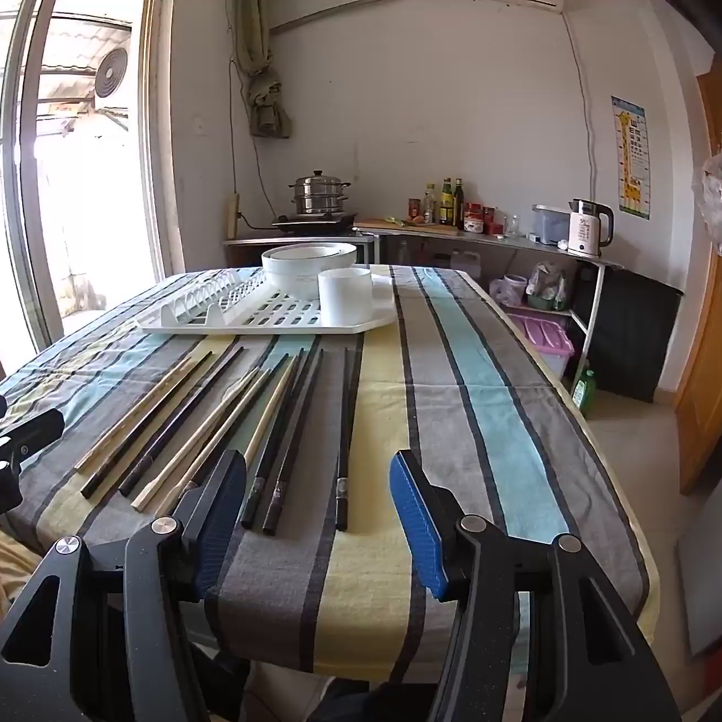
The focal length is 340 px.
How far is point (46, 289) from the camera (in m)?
0.86
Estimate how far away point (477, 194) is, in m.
1.43
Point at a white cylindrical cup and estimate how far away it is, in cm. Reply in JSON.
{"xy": [344, 289], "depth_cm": 39.8}
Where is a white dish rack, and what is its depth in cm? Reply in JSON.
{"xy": [251, 304], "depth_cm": 53.3}
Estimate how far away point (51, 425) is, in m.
0.15
